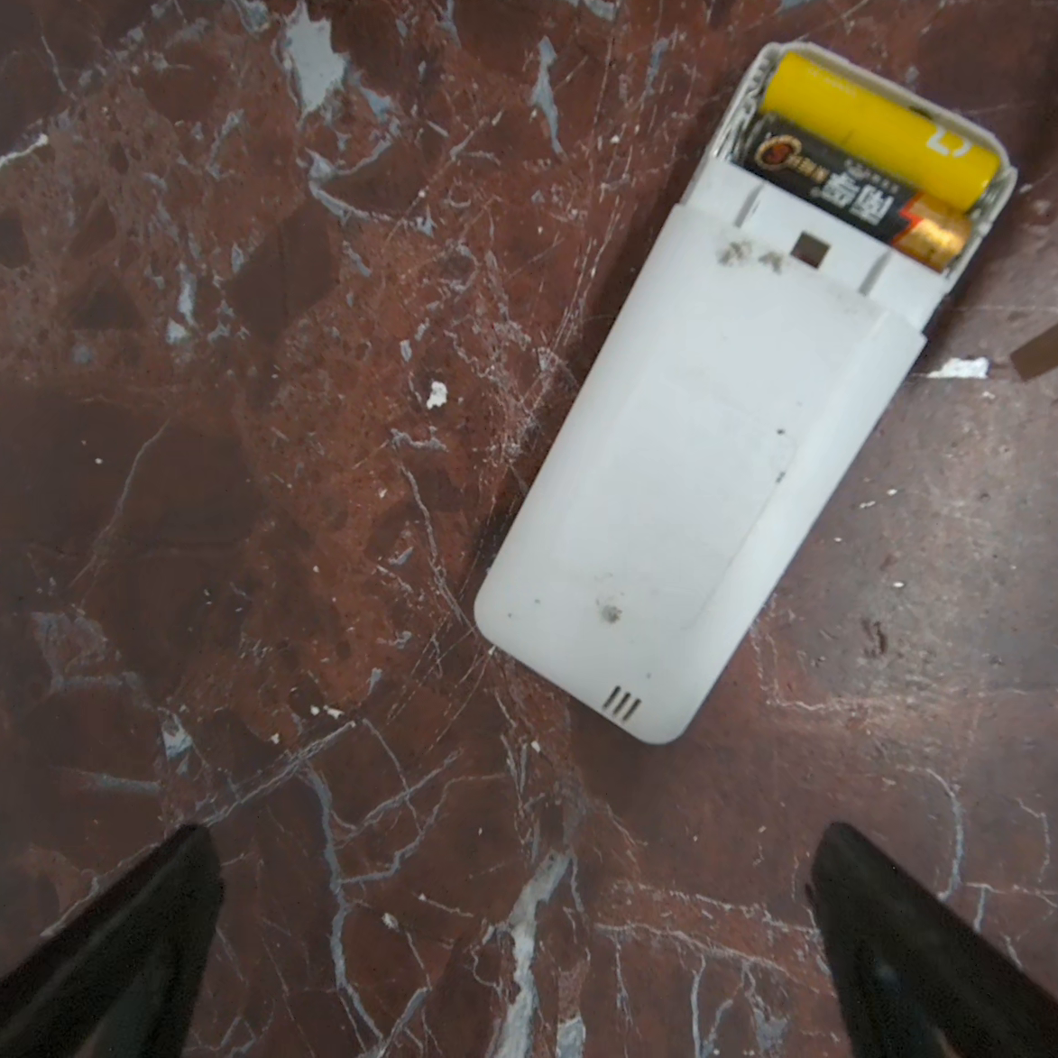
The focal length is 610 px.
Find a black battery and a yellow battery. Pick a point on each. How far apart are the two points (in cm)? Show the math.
Black battery: pixel (824, 176), depth ≈ 11.3 cm
Yellow battery: pixel (915, 150), depth ≈ 11.0 cm
Difference across the image ≈ 1.5 cm
Depth difference = 11.3 - 11.0 = 0.3 cm
Straight-line distance = sqrt(difference across the image^2 + depth difference^2) = sqrt(1.5^2 + 0.3^2) = 1.5 cm
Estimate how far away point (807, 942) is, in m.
0.149
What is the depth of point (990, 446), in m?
0.126
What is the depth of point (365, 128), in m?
0.142
